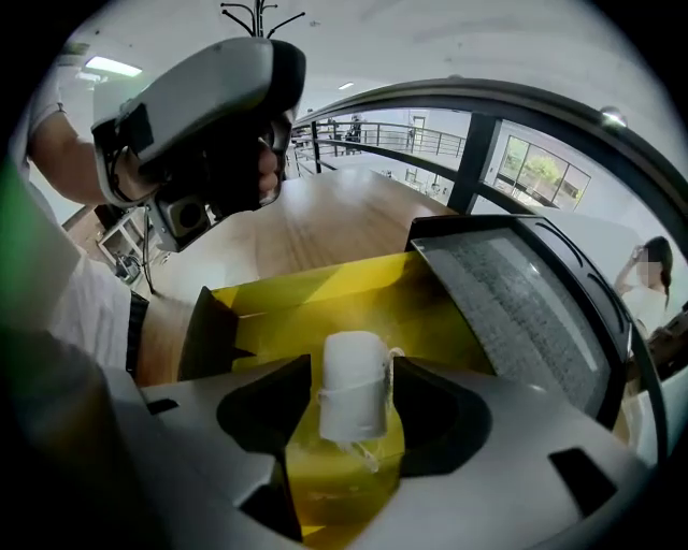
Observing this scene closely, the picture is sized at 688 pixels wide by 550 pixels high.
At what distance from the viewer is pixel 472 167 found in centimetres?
30.3

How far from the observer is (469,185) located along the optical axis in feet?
1.094

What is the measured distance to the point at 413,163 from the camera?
44.2 centimetres

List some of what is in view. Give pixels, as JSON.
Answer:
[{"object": "small yellowish bottle", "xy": [352, 397]}, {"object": "dark-framed grey panel", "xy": [517, 289]}, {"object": "open yellow box", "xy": [321, 297]}]
